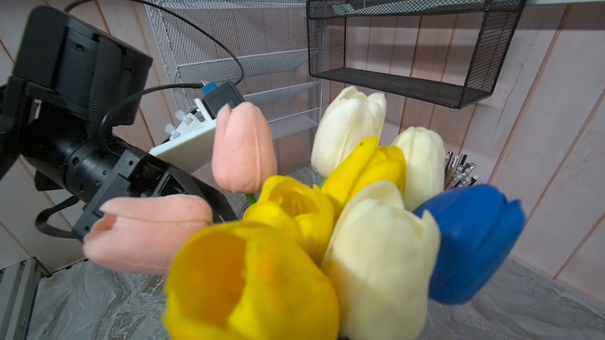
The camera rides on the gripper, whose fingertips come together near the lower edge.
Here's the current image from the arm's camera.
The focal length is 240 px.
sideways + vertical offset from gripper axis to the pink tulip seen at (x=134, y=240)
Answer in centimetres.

7.1 left, then 2.9 up

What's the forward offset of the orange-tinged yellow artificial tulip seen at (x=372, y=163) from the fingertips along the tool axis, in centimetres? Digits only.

2.3

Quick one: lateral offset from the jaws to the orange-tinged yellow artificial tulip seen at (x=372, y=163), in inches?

0.9 right

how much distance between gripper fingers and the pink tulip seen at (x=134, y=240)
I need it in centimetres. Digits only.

7.8

